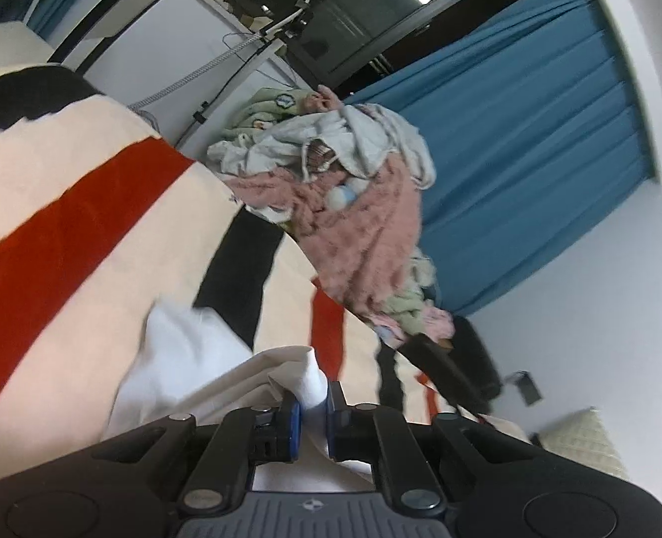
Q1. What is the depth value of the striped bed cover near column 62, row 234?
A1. It's roughly 29.0 centimeters from the lens.

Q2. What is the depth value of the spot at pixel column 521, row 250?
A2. It's roughly 197.3 centimeters from the lens.

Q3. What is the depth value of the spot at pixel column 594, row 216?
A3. It's roughly 185.2 centimeters from the lens.

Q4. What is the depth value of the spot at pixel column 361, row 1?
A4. It's roughly 138.2 centimeters from the lens.

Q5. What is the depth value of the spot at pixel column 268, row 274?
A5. It's roughly 54.6 centimeters from the lens.

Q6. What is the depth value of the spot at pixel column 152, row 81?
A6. It's roughly 132.5 centimeters from the lens.

